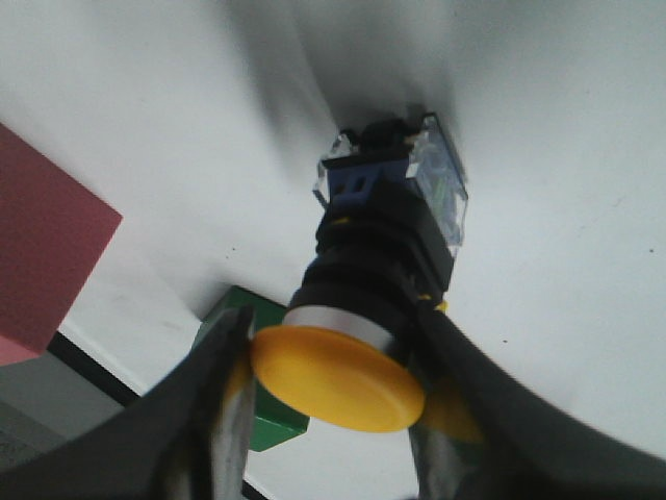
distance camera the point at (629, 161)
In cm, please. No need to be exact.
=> 13cm
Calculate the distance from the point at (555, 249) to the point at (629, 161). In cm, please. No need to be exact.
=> 4cm
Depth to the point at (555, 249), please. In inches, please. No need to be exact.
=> 6in
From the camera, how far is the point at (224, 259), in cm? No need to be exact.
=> 20cm
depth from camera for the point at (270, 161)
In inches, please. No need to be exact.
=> 6in
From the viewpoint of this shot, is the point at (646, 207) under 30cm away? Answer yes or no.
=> Yes
